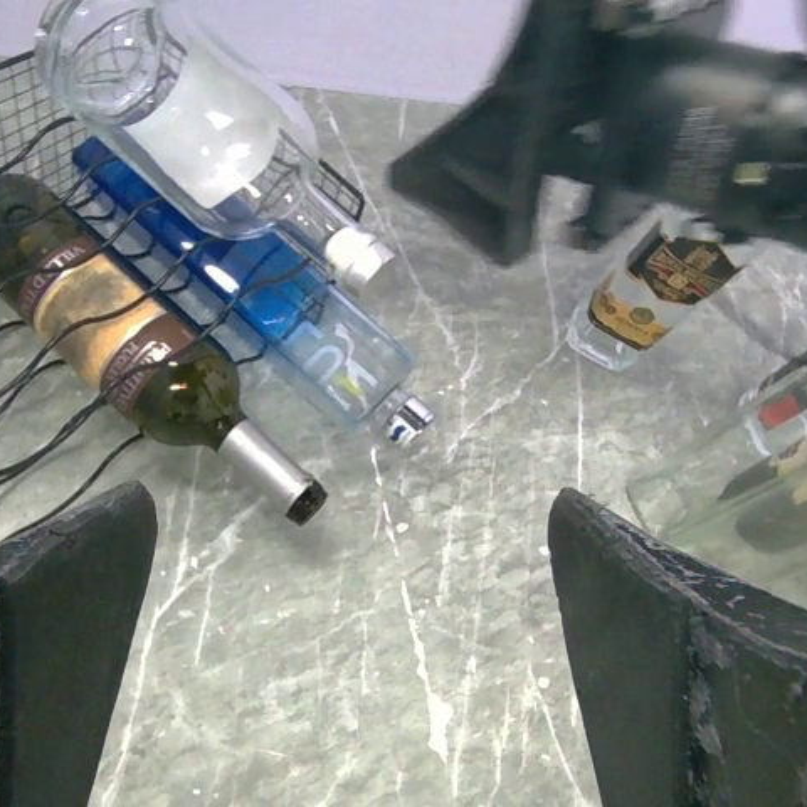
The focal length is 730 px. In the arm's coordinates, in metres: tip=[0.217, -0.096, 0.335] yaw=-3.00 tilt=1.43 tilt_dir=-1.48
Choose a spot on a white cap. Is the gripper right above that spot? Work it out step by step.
White cap: at (353, 251)
Where the gripper would land: (189, 711)
Offset right in the picture ~ 0.041 m
Offset up in the picture ~ 0.216 m
Picture right, in the arm's axes = (cos(yaw), sin(yaw)) = (cos(-3.00), sin(-3.00)) = (-0.990, -0.141)
Picture up, in the arm's axes = (-sin(yaw), cos(yaw)) = (0.141, -0.990)
Move = offset right * picture right + offset up * picture up = 0.041 * (-0.990, -0.141) + 0.216 * (0.141, -0.990) = (-0.010, -0.220) m
New position = tip + move = (0.217, -0.096) + (-0.010, -0.220) = (0.207, -0.316) m
Distance to move = sqrt((-0.010)**2 + (-0.220)**2) = 0.220 m
Lined up (within 0.02 m)? 0.220 >= 0.02, so no
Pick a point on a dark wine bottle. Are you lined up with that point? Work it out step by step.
Dark wine bottle: at (160, 370)
Where the gripper would land: (189, 711)
Offset right in the picture ~ -0.050 m
Offset up in the picture ~ 0.176 m
Picture right, in the arm's axes = (cos(yaw), sin(yaw)) = (cos(-3.00), sin(-3.00)) = (-0.990, -0.141)
Picture up, in the arm's axes = (-sin(yaw), cos(yaw)) = (0.141, -0.990)
Move = offset right * picture right + offset up * picture up = -0.050 * (-0.990, -0.141) + 0.176 * (0.141, -0.990) = (0.074, -0.167) m
New position = tip + move = (0.217, -0.096) + (0.074, -0.167) = (0.291, -0.263) m
Distance to move = sqrt(0.074**2 + (-0.167)**2) = 0.183 m
Lined up (within 0.02 m)? 0.183 >= 0.02, so no
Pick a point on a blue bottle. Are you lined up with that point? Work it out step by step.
Blue bottle: at (343, 362)
Where the gripper would land: (189, 711)
Offset right in the picture ~ 0.063 m
Offset up in the picture ~ 0.208 m
Picture right, in the arm's axes = (cos(yaw), sin(yaw)) = (cos(-3.00), sin(-3.00)) = (-0.990, -0.141)
Picture up, in the arm's axes = (-sin(yaw), cos(yaw)) = (0.141, -0.990)
Move = offset right * picture right + offset up * picture up = 0.063 * (-0.990, -0.141) + 0.208 * (0.141, -0.990) = (-0.033, -0.215) m
New position = tip + move = (0.217, -0.096) + (-0.033, -0.215) = (0.184, -0.311) m
Distance to move = sqrt((-0.033)**2 + (-0.215)**2) = 0.218 m
Lined up (within 0.02 m)? 0.218 >= 0.02, so no
